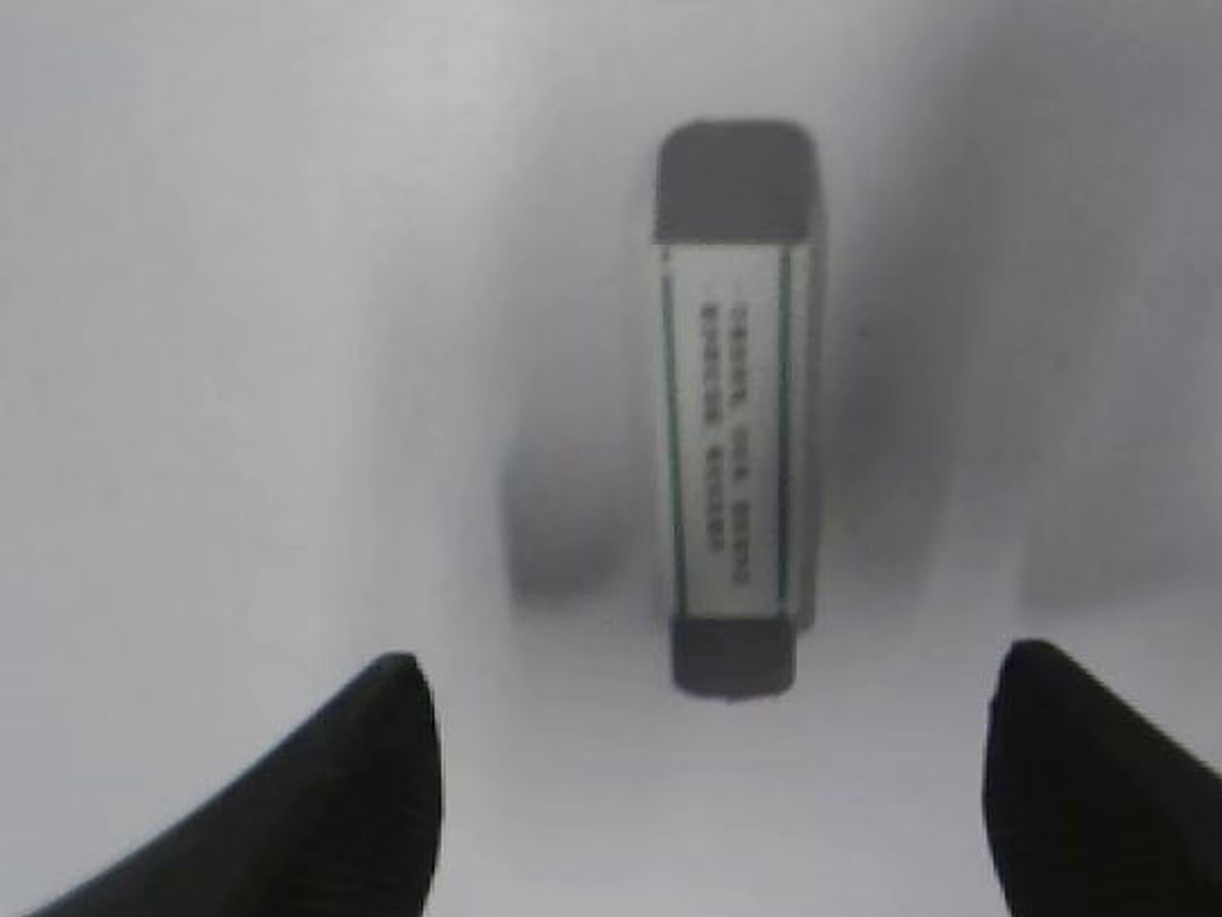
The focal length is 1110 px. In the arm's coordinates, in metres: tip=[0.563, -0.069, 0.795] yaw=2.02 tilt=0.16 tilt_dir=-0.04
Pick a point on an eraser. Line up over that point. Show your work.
Eraser: at (736, 213)
Where the gripper would land: (725, 649)
Error right in the image ≈ 0.000 m
Error up in the image ≈ 0.051 m
Image right, in the arm's axes = (cos(yaw), sin(yaw)) = (cos(2.02), sin(2.02)) = (-0.434, 0.901)
Image up, in the arm's axes = (-sin(yaw), cos(yaw)) = (-0.901, -0.434)
Move = error right · image right + error up · image up = 0.000 · (-0.434, 0.901) + 0.051 · (-0.901, -0.434) = (-0.046, -0.022) m
Target = tip + move = (0.563, -0.069) + (-0.046, -0.022) = (0.517, -0.091) m
Distance to move = √((-0.046)² + (-0.022)²) = 0.051 m
Lined up to begin with (within 0.02 m)? 0.051 ≥ 0.02, so no
